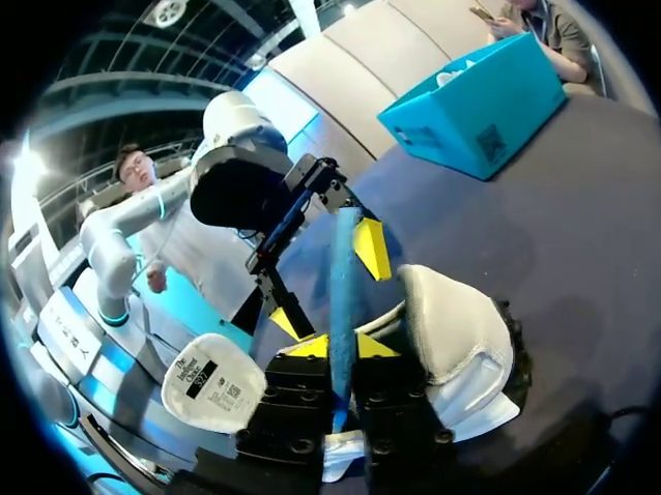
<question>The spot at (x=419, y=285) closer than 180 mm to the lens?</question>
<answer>yep</answer>
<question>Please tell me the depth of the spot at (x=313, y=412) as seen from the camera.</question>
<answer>about 5.6 cm</answer>
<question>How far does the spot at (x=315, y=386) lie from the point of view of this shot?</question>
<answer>about 7.0 cm</answer>
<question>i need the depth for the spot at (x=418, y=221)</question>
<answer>about 31.4 cm</answer>
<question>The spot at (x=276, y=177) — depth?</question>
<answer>about 18.9 cm</answer>
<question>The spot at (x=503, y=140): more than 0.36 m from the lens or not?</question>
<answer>nope</answer>
